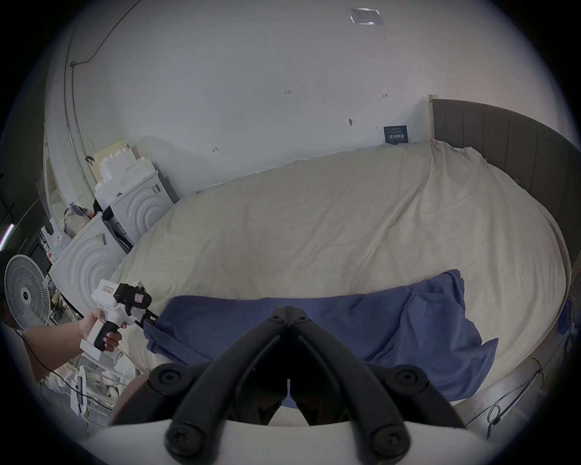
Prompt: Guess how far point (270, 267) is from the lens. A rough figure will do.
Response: 37 centimetres

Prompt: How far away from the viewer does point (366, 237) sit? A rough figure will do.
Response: 35 centimetres

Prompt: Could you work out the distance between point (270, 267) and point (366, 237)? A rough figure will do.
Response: 22 centimetres

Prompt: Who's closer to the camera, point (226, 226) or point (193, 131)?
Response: point (226, 226)

